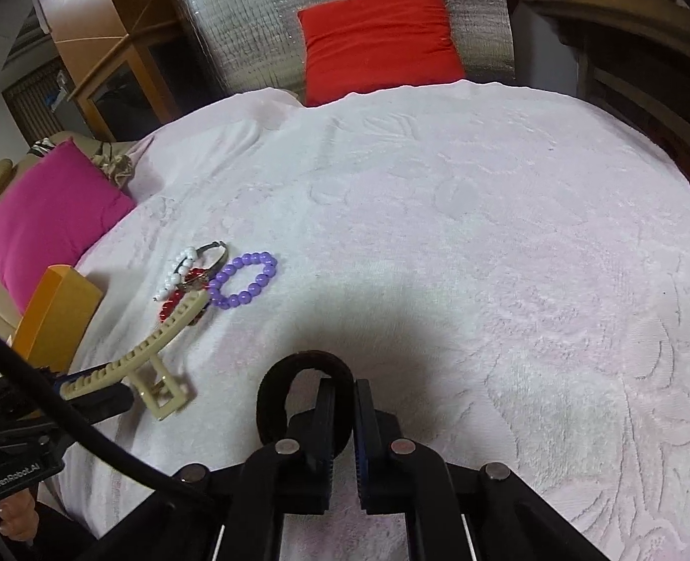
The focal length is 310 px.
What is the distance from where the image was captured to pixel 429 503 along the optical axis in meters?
0.053

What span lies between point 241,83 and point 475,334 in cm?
112.8

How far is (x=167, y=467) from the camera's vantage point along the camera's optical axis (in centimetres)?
14.7

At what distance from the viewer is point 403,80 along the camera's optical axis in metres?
0.593

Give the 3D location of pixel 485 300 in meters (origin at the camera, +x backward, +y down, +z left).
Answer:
(-0.169, 0.011, -0.084)

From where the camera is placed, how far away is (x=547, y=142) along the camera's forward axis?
26.9 cm

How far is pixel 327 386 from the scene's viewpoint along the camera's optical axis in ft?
0.366

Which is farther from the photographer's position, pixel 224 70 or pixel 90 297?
pixel 224 70

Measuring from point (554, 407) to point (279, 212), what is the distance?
0.266 metres

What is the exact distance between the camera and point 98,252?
1.434 ft

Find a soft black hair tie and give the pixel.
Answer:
(274, 395)

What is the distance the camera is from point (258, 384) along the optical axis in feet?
0.561

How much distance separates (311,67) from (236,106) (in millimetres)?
252

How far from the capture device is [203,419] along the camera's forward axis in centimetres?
16.5

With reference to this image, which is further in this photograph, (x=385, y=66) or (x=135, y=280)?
(x=385, y=66)

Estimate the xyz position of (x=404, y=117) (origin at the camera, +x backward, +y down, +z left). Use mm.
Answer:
(-381, -230, -84)

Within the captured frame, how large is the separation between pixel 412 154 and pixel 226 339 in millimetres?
248

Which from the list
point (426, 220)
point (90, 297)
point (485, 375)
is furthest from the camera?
point (90, 297)
